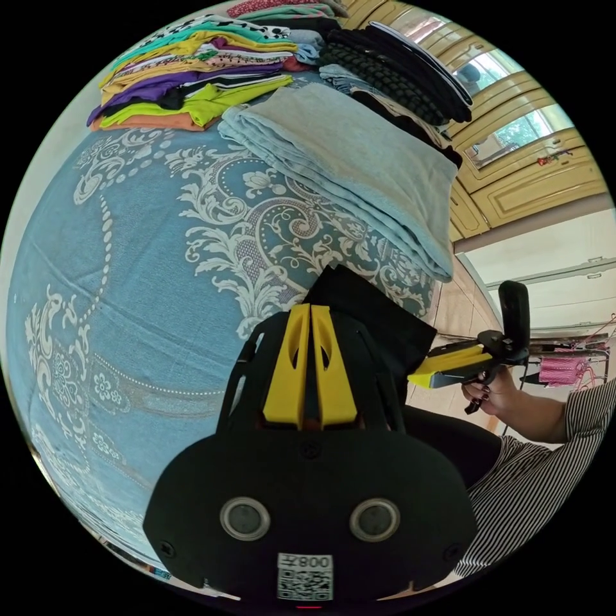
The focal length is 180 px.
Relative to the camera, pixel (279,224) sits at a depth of 28.1cm.
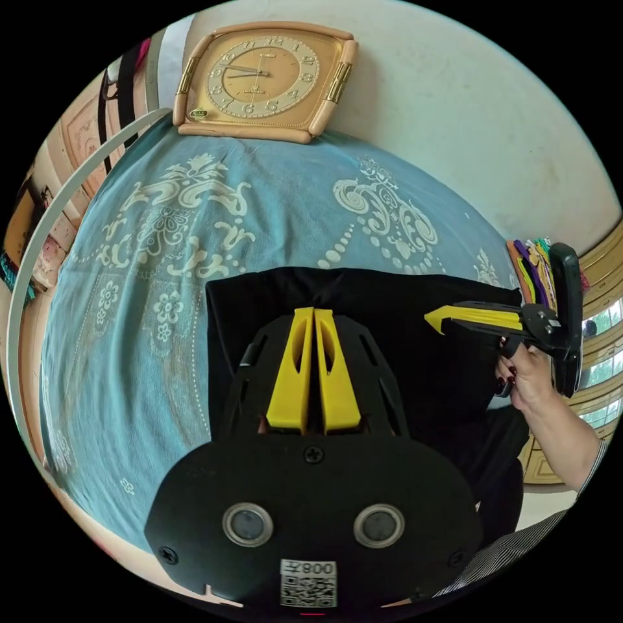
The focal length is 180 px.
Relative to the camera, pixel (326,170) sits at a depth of 40.5cm.
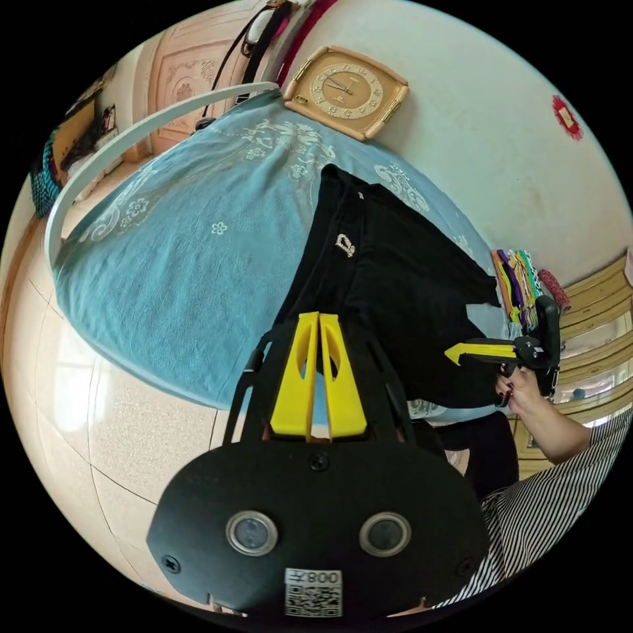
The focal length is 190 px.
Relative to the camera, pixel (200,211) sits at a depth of 29.6cm.
